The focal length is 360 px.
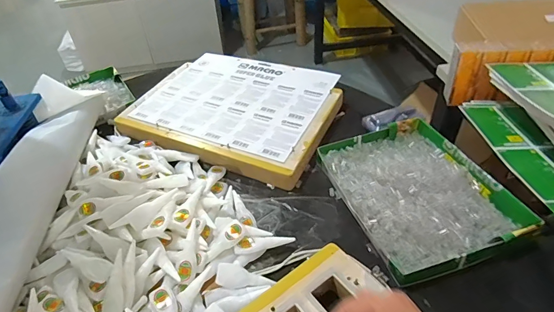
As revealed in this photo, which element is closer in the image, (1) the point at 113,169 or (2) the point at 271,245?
(2) the point at 271,245

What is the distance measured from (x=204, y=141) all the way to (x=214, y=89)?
185 mm

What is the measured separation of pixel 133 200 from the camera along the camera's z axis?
1.751ft

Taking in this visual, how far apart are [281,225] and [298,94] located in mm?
306

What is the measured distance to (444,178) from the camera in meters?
0.59

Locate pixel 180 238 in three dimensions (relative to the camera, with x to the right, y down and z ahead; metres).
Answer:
(-0.143, 0.120, 0.514)

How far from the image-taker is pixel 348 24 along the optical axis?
2.43m

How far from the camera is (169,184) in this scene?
0.58 meters

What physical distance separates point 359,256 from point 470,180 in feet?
0.75

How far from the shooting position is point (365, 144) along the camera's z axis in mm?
675

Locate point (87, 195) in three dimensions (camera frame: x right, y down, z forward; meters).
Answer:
(-0.302, 0.063, 0.537)

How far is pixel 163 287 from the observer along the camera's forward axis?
1.513 ft

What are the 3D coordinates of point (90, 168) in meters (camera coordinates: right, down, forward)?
(-0.332, 0.022, 0.601)

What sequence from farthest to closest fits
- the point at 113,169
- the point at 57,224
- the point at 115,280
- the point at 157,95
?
the point at 157,95, the point at 113,169, the point at 57,224, the point at 115,280

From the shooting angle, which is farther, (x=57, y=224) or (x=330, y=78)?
(x=330, y=78)

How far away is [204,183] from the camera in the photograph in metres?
0.58

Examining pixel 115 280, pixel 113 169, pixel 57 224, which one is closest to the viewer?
pixel 115 280

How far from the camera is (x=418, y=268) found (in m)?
0.51

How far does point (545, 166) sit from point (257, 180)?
16.65 inches

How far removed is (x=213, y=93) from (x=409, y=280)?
20.32 inches

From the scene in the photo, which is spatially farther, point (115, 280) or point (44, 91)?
point (44, 91)

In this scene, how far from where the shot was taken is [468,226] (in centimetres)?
54.6

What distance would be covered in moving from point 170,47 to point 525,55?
219.3 cm
